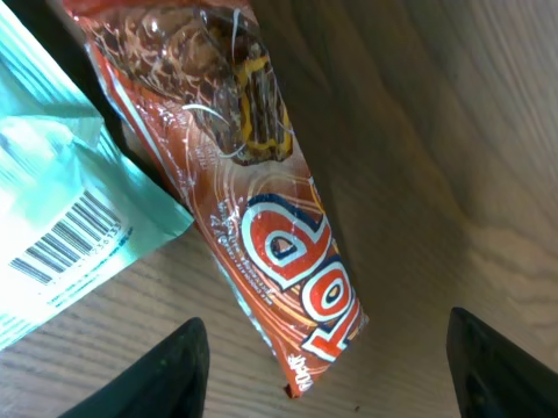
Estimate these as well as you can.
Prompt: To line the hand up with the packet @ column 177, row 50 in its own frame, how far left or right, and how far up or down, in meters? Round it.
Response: It's 0.03 m to the left and 0.07 m up.

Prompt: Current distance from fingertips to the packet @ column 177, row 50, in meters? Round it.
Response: It's 0.08 m.

